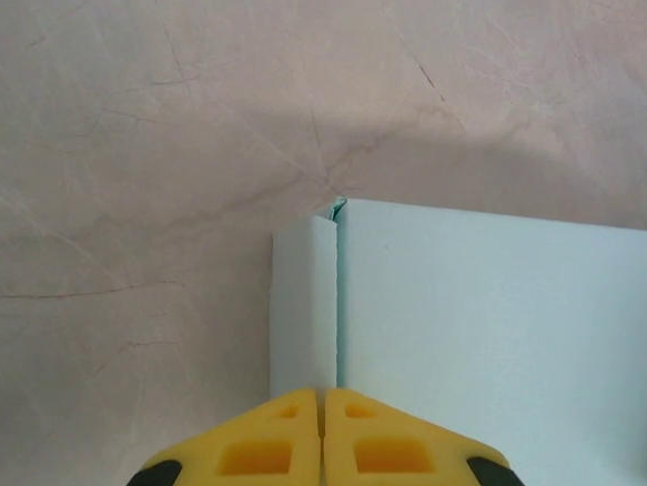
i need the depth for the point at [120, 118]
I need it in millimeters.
113 millimeters
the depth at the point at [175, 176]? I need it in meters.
0.120 meters
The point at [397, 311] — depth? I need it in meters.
0.121 meters
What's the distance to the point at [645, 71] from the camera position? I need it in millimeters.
289 millimeters
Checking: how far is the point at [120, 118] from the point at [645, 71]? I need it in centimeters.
32.8 centimeters
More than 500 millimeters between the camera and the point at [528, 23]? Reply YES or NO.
NO
